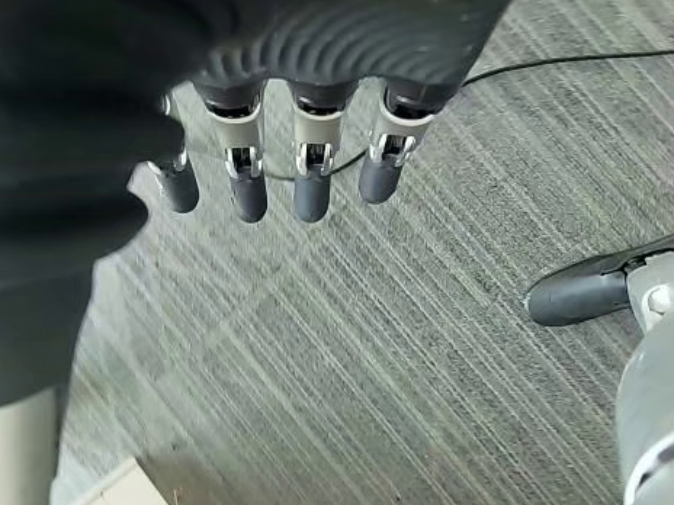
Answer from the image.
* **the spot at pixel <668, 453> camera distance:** 21.4 centimetres
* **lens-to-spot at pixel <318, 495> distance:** 74.5 centimetres
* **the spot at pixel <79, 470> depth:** 85.6 centimetres
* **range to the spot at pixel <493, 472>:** 67.8 centimetres
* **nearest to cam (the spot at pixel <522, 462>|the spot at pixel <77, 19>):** The spot at pixel <77, 19>
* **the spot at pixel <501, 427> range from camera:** 66.7 centimetres
